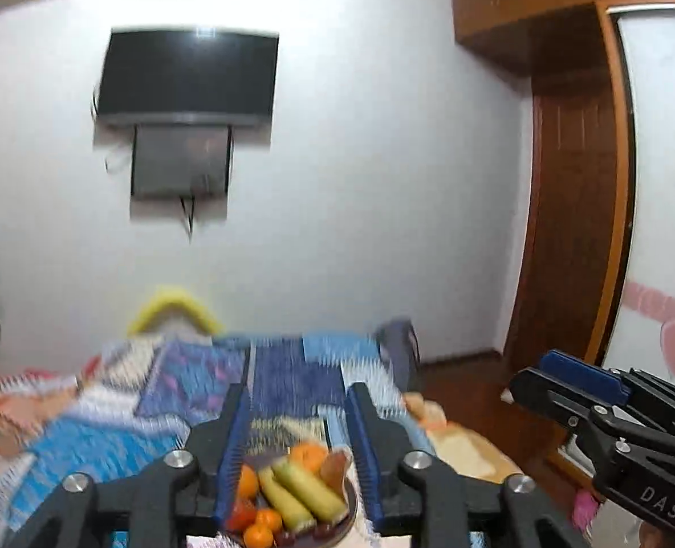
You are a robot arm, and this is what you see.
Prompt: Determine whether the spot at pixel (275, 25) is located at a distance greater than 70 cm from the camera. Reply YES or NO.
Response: YES

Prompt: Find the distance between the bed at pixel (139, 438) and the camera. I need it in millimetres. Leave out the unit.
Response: 439

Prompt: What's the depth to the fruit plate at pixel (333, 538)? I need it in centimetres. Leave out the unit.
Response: 33.2

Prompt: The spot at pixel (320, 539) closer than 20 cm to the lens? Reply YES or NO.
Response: NO

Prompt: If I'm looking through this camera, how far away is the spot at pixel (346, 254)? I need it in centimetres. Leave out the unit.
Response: 167.7

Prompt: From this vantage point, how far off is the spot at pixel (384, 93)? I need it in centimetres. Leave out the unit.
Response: 157.4

